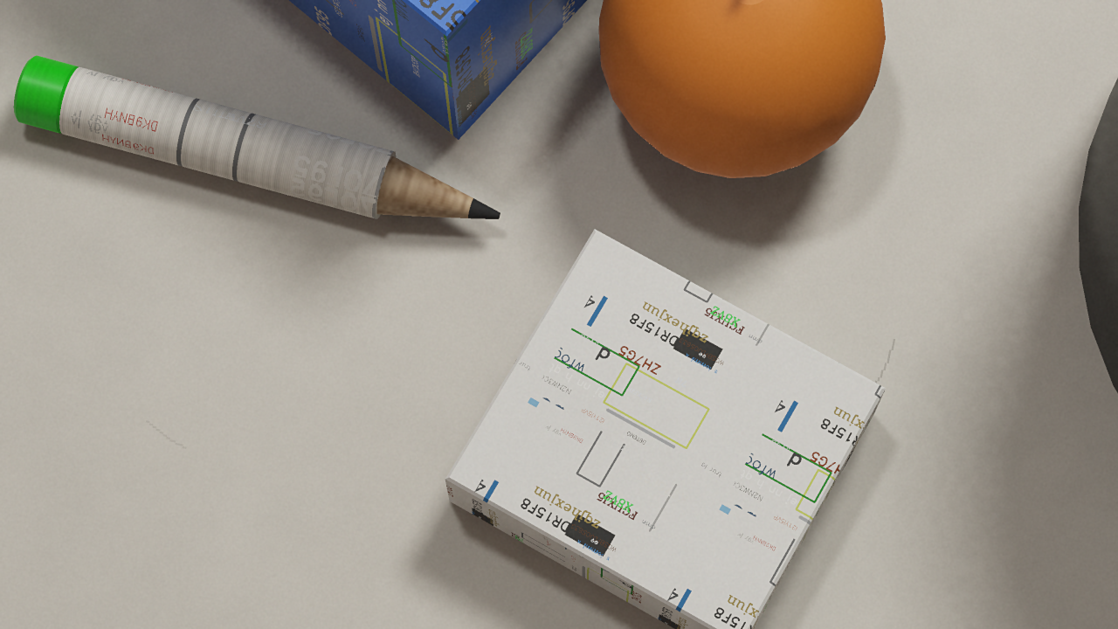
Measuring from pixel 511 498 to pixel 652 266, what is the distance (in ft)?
0.233

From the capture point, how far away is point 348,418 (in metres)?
0.741

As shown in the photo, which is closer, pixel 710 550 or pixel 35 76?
pixel 710 550

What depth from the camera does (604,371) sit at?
71.4cm

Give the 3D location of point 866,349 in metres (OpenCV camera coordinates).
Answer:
(0.082, 0.009, 0.745)

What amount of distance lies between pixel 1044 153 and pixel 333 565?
0.223 metres

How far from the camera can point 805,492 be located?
70.5 cm

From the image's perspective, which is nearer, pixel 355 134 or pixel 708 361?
pixel 708 361

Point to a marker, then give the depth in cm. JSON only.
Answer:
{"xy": [232, 143], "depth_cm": 74.2}

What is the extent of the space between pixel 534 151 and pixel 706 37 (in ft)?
0.262

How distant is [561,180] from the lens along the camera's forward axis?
0.758 metres

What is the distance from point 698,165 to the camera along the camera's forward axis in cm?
72.5

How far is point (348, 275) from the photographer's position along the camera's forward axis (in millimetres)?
751

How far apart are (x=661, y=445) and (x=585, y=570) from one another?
0.039 meters

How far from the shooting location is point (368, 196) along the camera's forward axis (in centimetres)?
74.0

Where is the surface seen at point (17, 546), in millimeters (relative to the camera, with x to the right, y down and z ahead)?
(-142, 61, 732)

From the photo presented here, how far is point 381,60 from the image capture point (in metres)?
0.752
